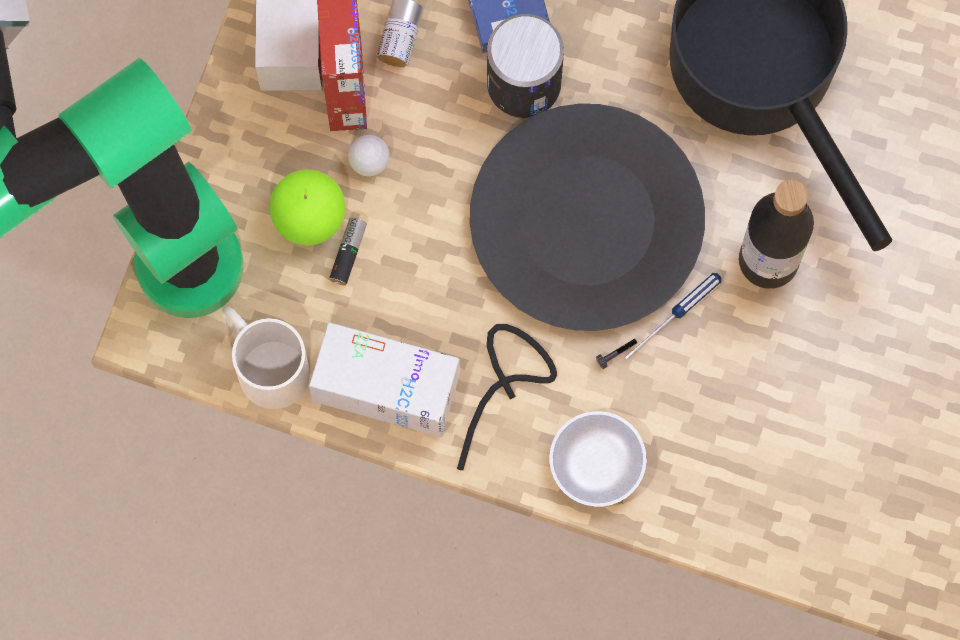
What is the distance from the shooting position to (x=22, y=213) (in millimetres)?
2857

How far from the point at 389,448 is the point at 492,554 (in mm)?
805

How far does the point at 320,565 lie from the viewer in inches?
154.42

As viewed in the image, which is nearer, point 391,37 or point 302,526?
point 391,37

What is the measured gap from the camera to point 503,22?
313.0 cm

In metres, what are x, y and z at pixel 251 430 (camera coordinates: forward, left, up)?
(3.961, 0.279, -0.135)

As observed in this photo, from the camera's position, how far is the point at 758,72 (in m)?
3.228

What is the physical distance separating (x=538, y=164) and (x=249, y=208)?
0.288 metres

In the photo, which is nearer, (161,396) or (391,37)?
(391,37)

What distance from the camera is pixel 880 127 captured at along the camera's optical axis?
126.74 inches

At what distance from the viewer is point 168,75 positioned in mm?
4067

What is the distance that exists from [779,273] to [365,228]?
40.8 cm

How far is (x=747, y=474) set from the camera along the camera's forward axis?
10.293 feet

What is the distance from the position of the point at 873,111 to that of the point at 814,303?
0.206 meters

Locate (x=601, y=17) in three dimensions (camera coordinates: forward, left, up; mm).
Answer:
(3246, -122, 303)

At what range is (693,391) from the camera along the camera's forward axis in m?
3.157
